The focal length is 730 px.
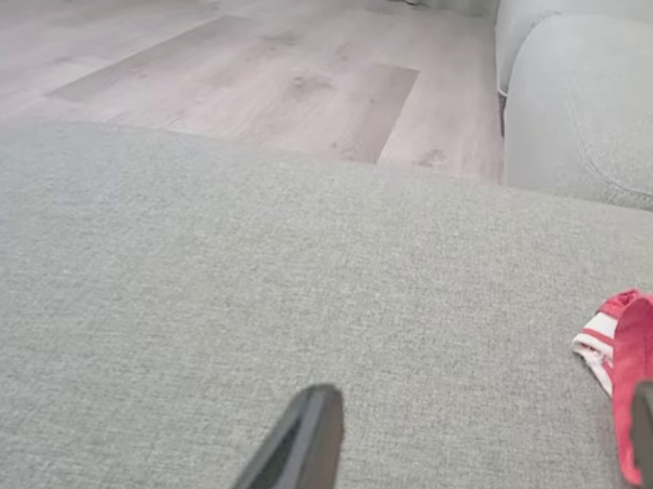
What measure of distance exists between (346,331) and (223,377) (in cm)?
5.3

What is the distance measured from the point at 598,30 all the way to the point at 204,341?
1229 mm

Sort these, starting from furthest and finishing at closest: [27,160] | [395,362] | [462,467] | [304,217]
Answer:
[27,160] > [304,217] > [395,362] > [462,467]

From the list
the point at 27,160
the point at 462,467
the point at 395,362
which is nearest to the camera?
the point at 462,467

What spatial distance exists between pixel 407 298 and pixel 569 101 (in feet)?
2.29

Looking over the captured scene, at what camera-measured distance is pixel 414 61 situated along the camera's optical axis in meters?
2.55

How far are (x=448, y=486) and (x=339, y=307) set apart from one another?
4.16 inches

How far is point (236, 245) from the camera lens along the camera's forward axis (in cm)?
35.7

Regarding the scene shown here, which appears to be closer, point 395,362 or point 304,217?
point 395,362

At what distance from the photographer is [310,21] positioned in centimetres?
290.6

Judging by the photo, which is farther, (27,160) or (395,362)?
(27,160)

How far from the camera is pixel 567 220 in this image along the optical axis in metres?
0.43

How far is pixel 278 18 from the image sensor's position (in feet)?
9.39

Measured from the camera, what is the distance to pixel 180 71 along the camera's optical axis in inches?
81.03

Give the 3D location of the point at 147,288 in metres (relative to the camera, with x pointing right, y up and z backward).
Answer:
(-0.071, -0.019, -0.318)

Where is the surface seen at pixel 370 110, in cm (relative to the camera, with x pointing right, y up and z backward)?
(12.0, 34.5, -195.7)

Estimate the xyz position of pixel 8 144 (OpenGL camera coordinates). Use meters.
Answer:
(-0.185, 0.057, -0.486)

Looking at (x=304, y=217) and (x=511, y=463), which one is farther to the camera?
(x=304, y=217)

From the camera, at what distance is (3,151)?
469 millimetres

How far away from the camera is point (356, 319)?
0.990 feet

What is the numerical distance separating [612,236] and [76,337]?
0.936 feet

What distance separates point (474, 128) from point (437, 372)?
1729 millimetres

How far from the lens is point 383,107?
6.568 feet
